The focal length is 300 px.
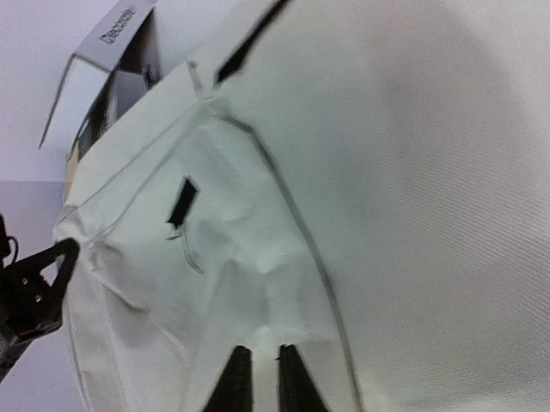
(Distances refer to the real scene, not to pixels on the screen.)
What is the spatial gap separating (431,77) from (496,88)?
3.0 cm

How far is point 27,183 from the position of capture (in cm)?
62.0

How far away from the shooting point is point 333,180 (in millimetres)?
138

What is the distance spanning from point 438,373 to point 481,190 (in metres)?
0.077

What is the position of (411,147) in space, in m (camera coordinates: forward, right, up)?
(0.115, 0.061, 0.025)

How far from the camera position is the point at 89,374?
0.622 ft

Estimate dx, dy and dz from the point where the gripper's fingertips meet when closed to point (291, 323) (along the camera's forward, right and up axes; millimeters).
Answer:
(45, 9, -7)

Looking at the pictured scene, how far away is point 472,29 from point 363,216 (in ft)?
0.341

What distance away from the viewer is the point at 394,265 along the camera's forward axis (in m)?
0.116

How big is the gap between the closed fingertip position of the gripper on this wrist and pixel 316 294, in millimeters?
48

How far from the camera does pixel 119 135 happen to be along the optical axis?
0.706ft

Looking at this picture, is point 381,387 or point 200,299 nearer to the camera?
point 381,387

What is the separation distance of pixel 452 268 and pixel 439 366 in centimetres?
4.2

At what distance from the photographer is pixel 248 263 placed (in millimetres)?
161

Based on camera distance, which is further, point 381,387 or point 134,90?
point 134,90

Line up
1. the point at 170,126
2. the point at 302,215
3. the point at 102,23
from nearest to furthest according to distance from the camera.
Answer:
the point at 302,215 < the point at 170,126 < the point at 102,23

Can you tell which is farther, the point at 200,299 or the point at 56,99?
the point at 56,99

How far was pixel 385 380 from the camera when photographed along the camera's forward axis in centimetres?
10.9

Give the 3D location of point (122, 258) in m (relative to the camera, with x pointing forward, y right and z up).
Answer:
(0.219, -0.119, -0.043)

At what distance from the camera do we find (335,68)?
0.135m

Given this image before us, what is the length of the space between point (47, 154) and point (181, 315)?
635 millimetres

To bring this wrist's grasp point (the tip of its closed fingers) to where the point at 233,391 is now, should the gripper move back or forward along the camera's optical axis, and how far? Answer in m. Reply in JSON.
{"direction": "back", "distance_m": 0.022}

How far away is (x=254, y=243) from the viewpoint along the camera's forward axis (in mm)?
157

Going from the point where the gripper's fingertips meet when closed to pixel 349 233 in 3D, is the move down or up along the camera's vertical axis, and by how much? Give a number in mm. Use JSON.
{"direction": "up", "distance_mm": 39}

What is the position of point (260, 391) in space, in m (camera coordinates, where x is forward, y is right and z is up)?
(0.137, -0.004, -0.099)

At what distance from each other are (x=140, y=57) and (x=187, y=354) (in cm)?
33.8

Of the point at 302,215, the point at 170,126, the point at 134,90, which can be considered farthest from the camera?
the point at 134,90
